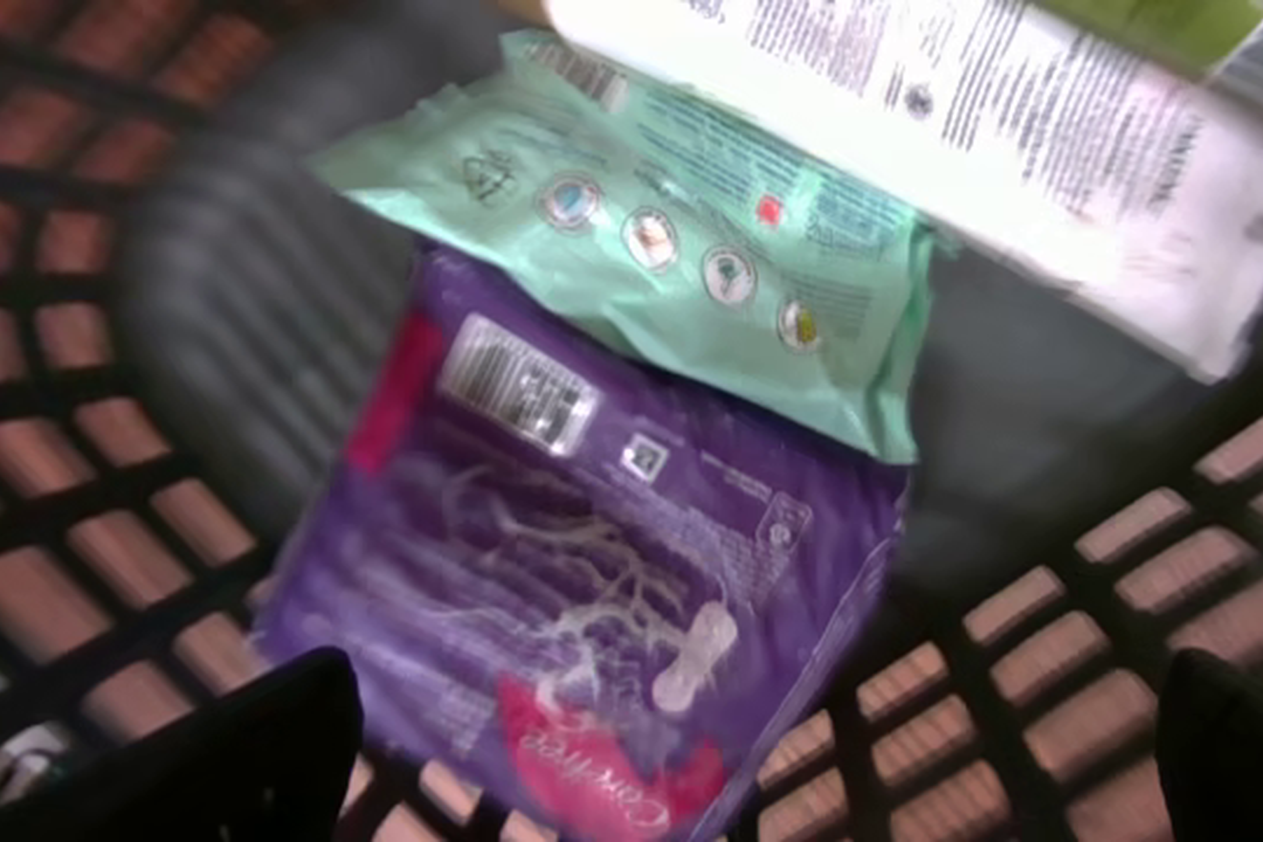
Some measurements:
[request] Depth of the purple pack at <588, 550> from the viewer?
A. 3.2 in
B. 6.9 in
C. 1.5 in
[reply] B. 6.9 in
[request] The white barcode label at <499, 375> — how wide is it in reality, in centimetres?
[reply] 1.8 cm.
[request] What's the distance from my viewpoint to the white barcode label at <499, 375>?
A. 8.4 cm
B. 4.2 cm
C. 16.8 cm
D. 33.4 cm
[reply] C. 16.8 cm
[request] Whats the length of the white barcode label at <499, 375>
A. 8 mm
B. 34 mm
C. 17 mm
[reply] B. 34 mm
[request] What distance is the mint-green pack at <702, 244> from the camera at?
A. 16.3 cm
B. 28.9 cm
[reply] A. 16.3 cm
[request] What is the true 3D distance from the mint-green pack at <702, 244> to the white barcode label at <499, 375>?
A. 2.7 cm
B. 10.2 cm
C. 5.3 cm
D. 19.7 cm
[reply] C. 5.3 cm
